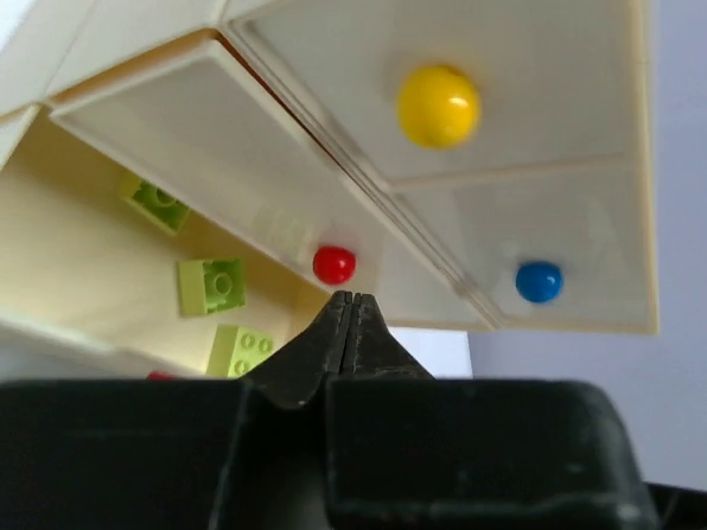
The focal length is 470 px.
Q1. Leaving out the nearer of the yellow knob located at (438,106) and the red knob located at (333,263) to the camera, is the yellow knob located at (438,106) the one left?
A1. no

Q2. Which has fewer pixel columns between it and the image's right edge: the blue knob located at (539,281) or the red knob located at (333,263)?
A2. the blue knob

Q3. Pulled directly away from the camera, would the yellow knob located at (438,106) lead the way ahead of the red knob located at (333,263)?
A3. no

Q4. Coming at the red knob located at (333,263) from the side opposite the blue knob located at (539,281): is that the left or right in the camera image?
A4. left

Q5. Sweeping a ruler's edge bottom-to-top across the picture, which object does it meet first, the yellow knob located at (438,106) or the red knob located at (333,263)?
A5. the red knob

